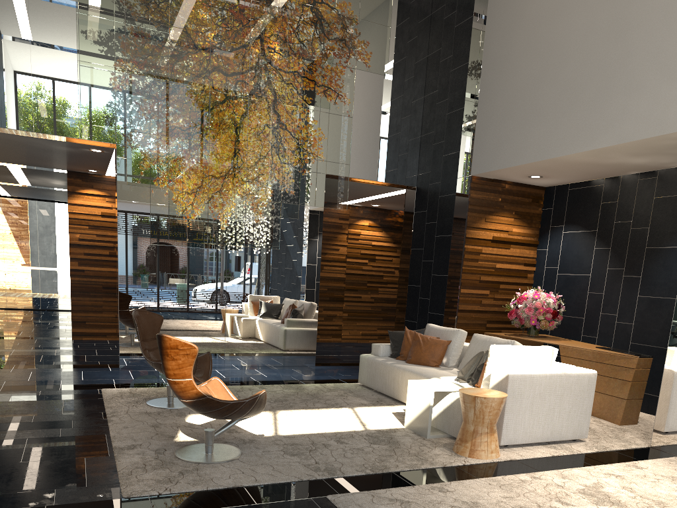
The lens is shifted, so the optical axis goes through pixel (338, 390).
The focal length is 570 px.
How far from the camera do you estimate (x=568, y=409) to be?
513cm

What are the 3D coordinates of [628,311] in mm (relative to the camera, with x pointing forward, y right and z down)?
(6956, 3537, -965)

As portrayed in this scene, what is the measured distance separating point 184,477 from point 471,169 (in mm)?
5901

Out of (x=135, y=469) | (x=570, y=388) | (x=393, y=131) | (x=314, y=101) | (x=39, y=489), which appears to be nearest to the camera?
(x=39, y=489)

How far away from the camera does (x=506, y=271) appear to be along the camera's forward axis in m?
8.17

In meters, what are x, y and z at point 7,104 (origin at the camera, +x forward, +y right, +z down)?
(6.50, -3.77, -3.26)

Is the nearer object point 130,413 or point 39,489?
point 39,489

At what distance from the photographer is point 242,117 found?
22.0ft

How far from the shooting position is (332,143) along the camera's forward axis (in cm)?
720

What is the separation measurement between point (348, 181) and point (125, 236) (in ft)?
9.64

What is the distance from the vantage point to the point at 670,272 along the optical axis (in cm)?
645

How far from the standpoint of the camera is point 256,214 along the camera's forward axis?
276 inches

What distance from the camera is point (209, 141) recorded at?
21.7 feet

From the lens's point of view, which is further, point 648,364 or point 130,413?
point 648,364

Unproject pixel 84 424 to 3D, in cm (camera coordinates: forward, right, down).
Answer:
(490, -218, 29)

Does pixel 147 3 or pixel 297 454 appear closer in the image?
pixel 297 454

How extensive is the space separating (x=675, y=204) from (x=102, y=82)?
6.39 meters

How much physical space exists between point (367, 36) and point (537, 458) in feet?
18.6

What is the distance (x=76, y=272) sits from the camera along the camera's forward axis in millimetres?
9738

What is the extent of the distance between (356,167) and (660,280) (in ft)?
14.3

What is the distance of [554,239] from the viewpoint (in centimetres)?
801

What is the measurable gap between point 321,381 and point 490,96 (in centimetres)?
420

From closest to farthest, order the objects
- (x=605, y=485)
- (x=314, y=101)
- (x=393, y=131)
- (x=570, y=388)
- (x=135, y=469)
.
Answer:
(x=135, y=469) < (x=605, y=485) < (x=570, y=388) < (x=314, y=101) < (x=393, y=131)
